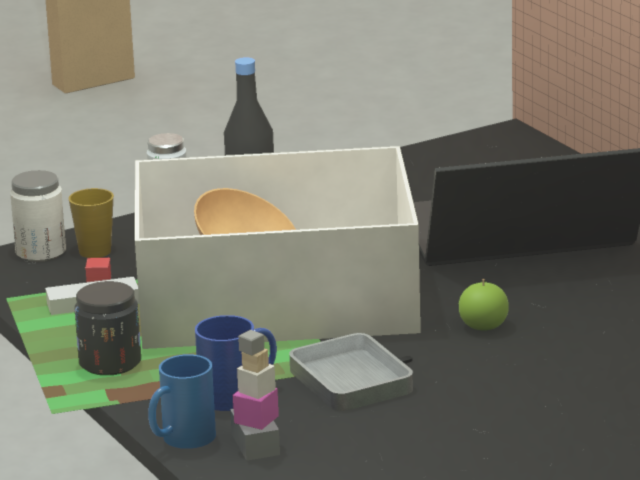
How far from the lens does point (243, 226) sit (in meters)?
3.96

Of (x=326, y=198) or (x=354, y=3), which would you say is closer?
(x=326, y=198)

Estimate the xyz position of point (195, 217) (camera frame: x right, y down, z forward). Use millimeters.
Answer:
(-182, -33, 3861)

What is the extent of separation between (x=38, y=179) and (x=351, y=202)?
0.48 m

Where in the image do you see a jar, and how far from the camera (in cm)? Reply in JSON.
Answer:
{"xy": [107, 328], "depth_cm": 366.3}

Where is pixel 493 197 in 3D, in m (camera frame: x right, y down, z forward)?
(0.257, -0.063, 3.909)

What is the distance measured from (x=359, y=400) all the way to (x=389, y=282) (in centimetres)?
23.8

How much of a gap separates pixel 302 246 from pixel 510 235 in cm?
40.5

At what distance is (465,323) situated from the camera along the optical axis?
149.03 inches

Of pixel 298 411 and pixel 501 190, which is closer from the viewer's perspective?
pixel 298 411

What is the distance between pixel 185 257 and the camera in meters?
3.72

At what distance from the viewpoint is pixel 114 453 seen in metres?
4.96

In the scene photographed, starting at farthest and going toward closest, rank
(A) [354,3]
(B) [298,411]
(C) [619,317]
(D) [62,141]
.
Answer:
1. (A) [354,3]
2. (D) [62,141]
3. (C) [619,317]
4. (B) [298,411]

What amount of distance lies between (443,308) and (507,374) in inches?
9.20

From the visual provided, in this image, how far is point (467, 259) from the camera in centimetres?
400.7

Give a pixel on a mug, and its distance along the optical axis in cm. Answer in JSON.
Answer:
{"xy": [185, 402], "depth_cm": 346.7}

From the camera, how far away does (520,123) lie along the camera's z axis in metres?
4.53

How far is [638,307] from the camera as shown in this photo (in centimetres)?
384.4

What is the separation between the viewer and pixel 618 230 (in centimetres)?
401.6
